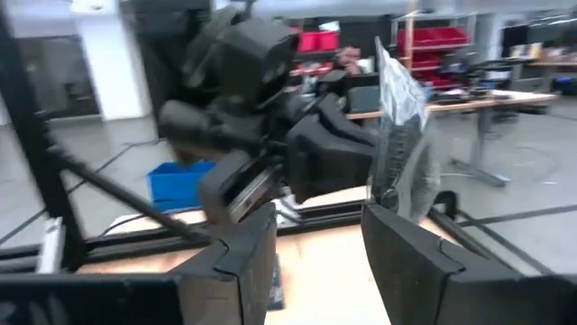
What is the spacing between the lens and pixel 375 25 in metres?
4.420

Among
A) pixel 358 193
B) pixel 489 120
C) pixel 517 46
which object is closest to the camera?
pixel 358 193

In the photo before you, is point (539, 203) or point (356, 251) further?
point (539, 203)

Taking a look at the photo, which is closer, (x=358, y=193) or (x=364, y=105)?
(x=358, y=193)

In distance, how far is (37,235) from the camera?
231.5 cm

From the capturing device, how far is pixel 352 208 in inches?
26.40

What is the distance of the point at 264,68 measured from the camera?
183mm

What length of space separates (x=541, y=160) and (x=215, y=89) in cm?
386.8

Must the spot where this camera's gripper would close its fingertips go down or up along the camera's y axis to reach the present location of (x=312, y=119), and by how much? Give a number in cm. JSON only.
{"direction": "up", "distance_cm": 4.9}

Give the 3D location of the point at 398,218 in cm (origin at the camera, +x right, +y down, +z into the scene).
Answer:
(3.3, 1.7, 8.8)

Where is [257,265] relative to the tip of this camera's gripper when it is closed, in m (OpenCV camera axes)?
(-0.018, 0.006, -0.038)

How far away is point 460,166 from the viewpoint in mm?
3028

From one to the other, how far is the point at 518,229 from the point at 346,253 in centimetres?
204.9

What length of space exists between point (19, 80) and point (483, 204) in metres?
2.730

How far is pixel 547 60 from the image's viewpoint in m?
4.583

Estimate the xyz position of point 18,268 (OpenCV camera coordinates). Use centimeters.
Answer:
(-51.4, 19.8, 54.7)

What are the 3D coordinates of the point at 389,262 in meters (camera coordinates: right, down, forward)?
(0.028, 0.028, 0.083)

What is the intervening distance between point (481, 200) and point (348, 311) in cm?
244.1

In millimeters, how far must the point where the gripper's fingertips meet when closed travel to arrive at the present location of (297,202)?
93

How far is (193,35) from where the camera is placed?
0.211m

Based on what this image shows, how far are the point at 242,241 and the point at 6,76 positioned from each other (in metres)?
0.582

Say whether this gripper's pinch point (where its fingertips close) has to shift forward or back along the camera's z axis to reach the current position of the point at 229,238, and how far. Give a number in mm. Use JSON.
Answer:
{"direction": "back", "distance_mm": 35}

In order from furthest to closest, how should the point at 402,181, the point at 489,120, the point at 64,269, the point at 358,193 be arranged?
the point at 489,120, the point at 358,193, the point at 64,269, the point at 402,181

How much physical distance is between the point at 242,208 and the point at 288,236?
18.26 inches

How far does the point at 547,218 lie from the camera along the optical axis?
2.060 m

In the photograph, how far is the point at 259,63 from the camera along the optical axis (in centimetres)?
18.0

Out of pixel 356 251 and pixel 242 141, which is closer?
pixel 242 141
